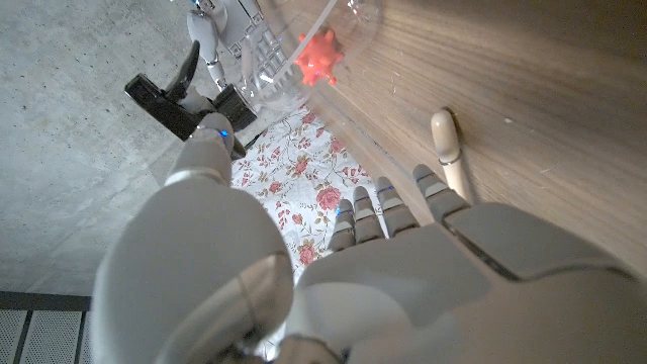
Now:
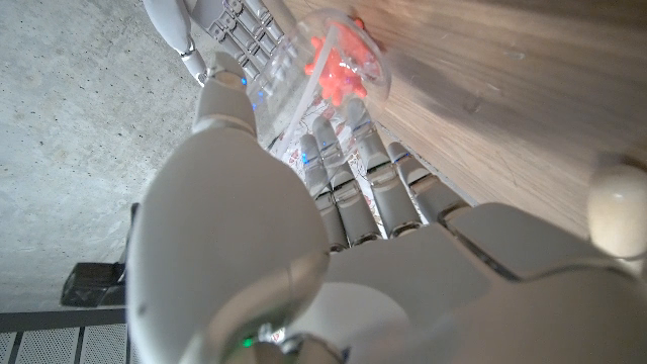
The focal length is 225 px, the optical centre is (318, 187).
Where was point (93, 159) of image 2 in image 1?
[75, 131]
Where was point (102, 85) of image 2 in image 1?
[98, 61]
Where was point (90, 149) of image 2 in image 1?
[74, 120]
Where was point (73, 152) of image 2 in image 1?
[56, 121]
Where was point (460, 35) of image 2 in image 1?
[379, 42]
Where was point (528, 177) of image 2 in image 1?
[423, 136]
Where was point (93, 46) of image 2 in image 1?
[95, 23]
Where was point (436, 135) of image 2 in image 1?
[380, 118]
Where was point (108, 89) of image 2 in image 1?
[103, 65]
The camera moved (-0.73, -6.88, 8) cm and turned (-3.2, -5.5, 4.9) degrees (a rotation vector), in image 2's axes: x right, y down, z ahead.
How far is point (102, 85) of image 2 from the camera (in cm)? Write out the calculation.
Same point in image 1: (98, 61)
Lens distortion: small, but non-square pixels can throw off triangulation
Estimated depth ≈ 67.6 cm
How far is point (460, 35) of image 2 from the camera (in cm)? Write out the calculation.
Same point in image 1: (379, 42)
Lens distortion: small, but non-square pixels can throw off triangulation
Estimated depth ≈ 11.1 cm
